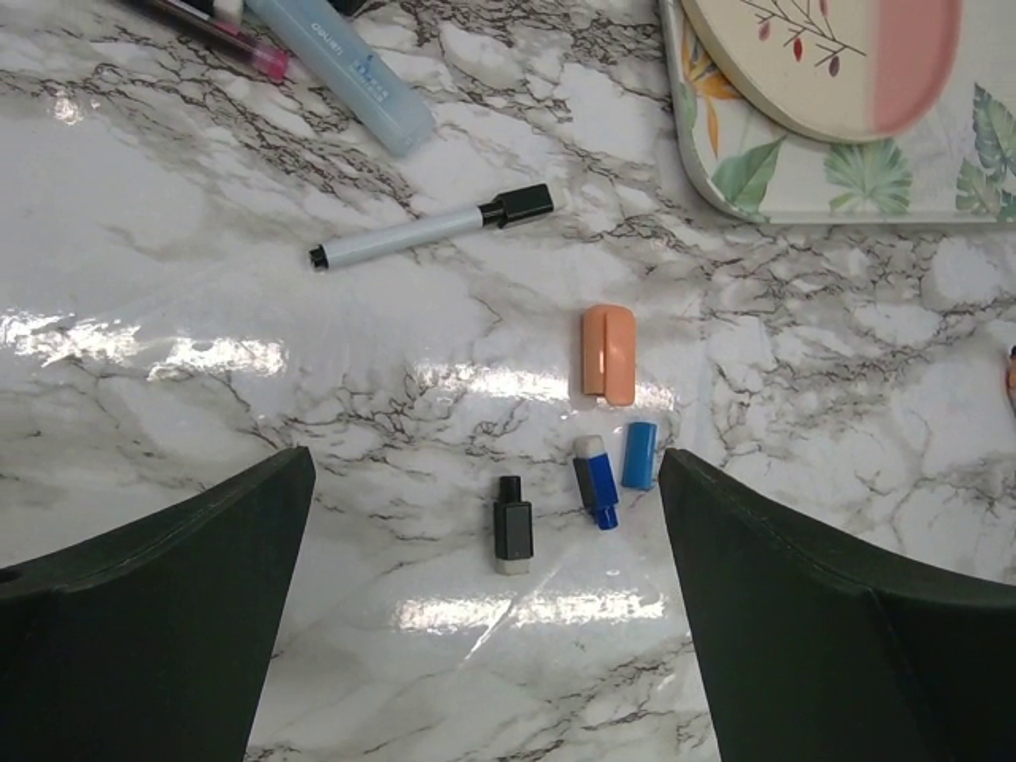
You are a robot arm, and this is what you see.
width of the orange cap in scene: 2.2 cm
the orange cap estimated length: 4.2 cm
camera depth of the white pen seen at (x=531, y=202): 26.5 cm
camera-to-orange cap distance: 26.9 cm
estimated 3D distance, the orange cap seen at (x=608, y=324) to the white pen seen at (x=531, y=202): 6.2 cm
